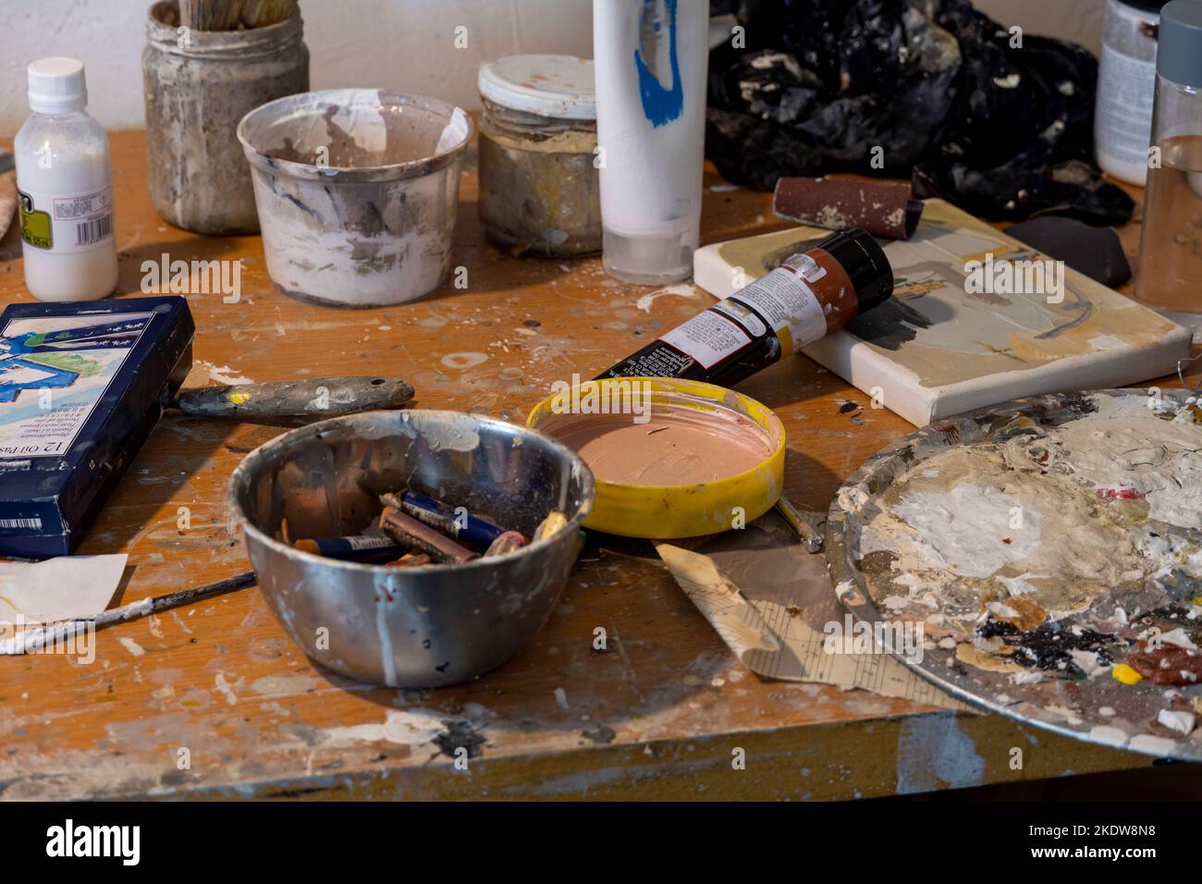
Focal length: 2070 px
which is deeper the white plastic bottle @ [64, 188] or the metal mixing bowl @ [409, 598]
the white plastic bottle
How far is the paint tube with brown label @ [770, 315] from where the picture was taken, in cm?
about 92.0 cm
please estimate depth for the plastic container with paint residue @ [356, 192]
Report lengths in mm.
about 951 mm
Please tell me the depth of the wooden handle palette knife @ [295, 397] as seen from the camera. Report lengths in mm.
about 881 mm
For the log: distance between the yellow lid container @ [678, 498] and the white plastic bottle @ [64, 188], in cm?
about 34.4 cm
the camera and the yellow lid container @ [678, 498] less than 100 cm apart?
yes
